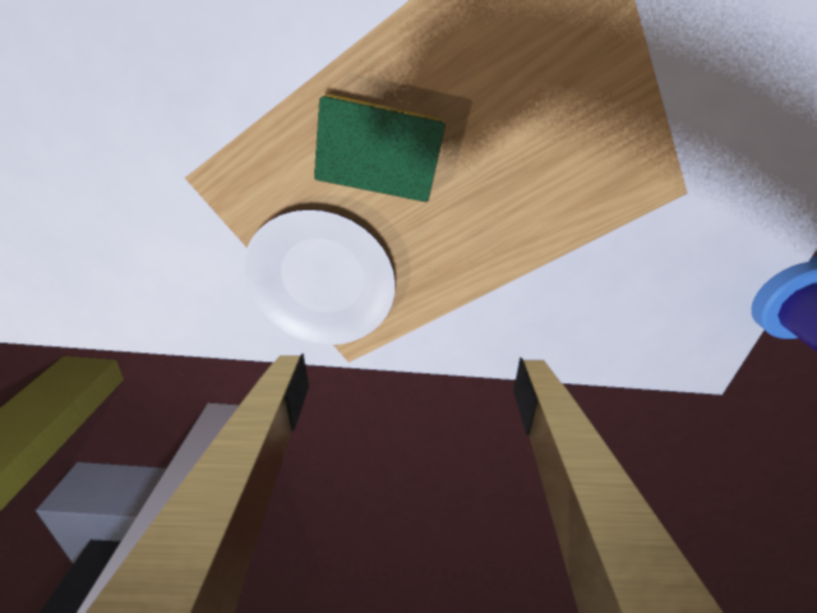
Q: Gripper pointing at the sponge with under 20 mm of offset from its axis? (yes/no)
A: no
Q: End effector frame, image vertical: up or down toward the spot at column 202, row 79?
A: up
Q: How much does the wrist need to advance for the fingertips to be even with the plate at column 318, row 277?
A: ~290 mm
